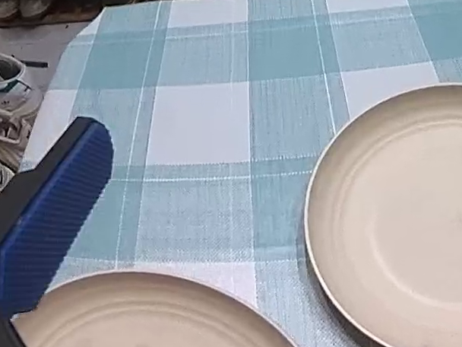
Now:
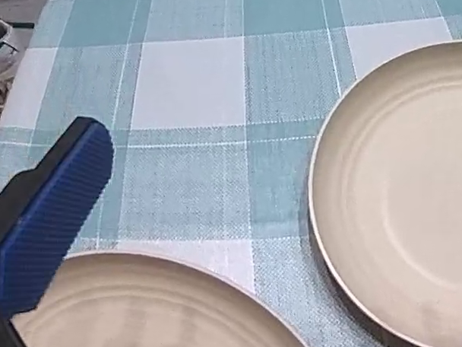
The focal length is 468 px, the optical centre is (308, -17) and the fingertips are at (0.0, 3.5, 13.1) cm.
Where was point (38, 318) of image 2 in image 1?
[54, 334]
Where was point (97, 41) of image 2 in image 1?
[113, 84]
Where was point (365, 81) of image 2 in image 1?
[359, 120]
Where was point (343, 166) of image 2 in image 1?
[336, 197]
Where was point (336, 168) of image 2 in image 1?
[330, 199]
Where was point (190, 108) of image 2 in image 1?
[199, 146]
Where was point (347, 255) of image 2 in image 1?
[339, 276]
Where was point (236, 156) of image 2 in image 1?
[241, 188]
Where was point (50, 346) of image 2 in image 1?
out of view
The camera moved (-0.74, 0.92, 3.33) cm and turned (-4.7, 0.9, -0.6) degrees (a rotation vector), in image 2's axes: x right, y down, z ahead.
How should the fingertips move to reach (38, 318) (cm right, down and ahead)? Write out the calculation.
Match in image 1: (54, 334)
Lens distortion: too large to triangulate
Depth by eye ≈ 16.5 cm
Right of the camera ≈ -14.0 cm
Down from the camera ≈ 17.4 cm
From the fingertips = (right, down, depth) − fingertips = (-14.0, 17.4, 16.5) − (0.0, 3.5, 13.1) = (-14.0, 13.9, 3.4) cm
If I closed now, would that point be between the fingertips? no
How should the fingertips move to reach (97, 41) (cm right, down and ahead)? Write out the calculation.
Match in image 1: (113, 84)
Lens distortion: too large to triangulate
Depth by eye ≈ 32.9 cm
Right of the camera ≈ -16.0 cm
Down from the camera ≈ 4.4 cm
From the fingertips = (right, down, depth) − fingertips = (-16.0, 4.4, 32.9) − (0.0, 3.5, 13.1) = (-16.0, 0.9, 19.8) cm
If I closed now, would that point be between the fingertips? no
